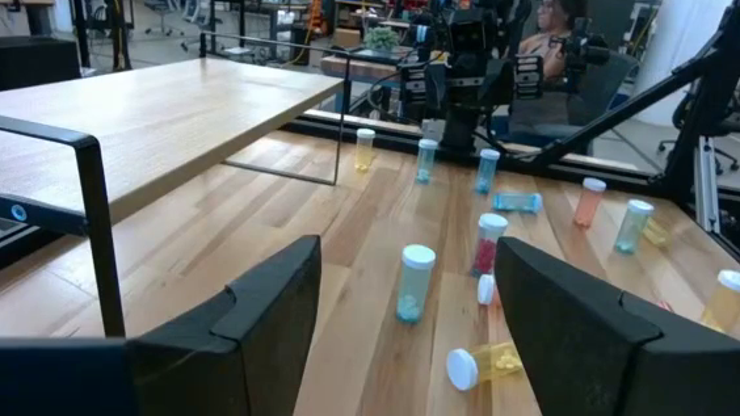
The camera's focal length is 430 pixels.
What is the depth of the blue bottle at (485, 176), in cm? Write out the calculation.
Physical span ≈ 6.6 cm
Edge pixels: (483, 193), (490, 150)
Span in pixels = √((490 − 483)² + (193 − 150)²) = 44 px
Depth = focal length × physical span ÷ span in pixels = 430 × 6.6 ÷ 44 = 64.5 cm
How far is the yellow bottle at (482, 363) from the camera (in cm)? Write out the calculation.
Physical span ≈ 2.6 cm
Edge pixels: (476, 346), (489, 380)
Span in pixels = √((489 − 476)² + (380 − 346)²) = 36 px
Depth = focal length × physical span ÷ span in pixels = 430 × 2.6 ÷ 36 = 31.1 cm
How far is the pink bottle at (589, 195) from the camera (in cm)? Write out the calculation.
Physical span ≈ 6.6 cm
Edge pixels: (578, 225), (596, 179)
Span in pixels = √((596 − 578)² + (225 − 179)²) = 49 px
Depth = focal length × physical span ÷ span in pixels = 430 × 6.6 ÷ 49 = 57.9 cm
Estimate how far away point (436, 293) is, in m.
0.394
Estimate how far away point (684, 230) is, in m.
0.590
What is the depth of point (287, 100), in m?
0.402
